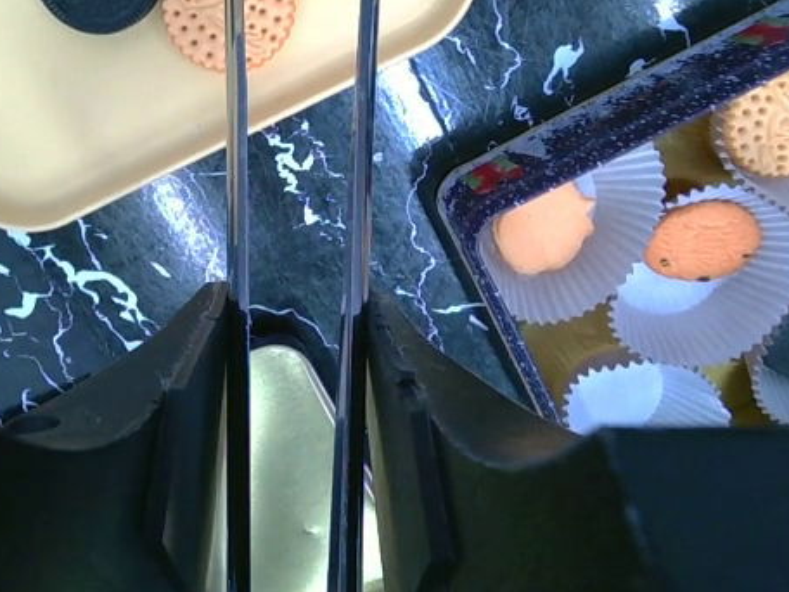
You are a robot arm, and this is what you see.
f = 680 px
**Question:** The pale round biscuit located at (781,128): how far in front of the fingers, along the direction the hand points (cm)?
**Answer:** 11.0 centimetres.

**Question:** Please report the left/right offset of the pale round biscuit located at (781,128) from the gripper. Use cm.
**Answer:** 18.3 centimetres to the right.

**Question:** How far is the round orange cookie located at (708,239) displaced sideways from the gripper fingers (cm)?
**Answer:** 15.9 centimetres to the right.

